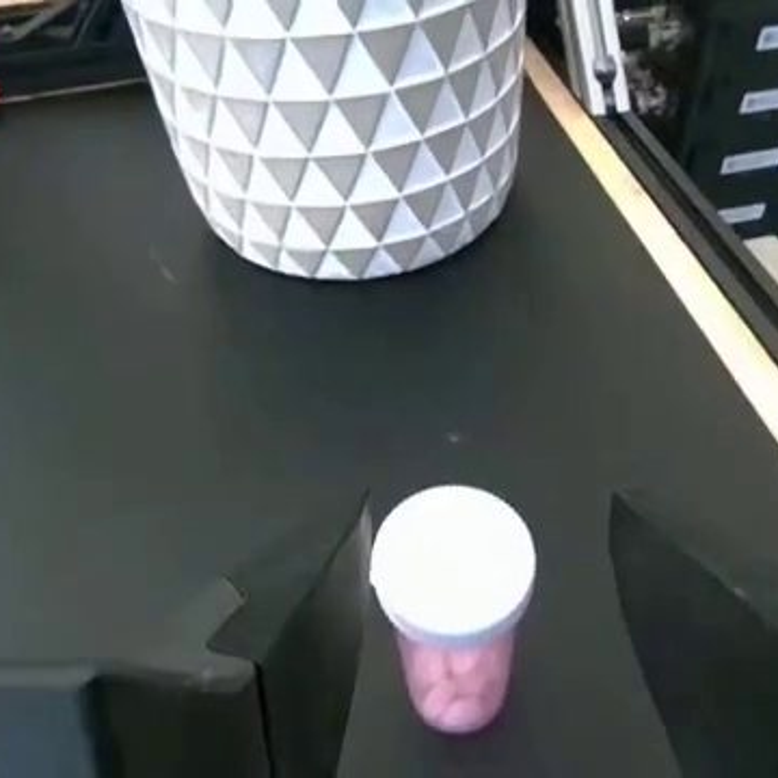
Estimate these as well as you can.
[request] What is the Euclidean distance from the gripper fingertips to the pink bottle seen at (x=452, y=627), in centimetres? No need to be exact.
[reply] 2 centimetres
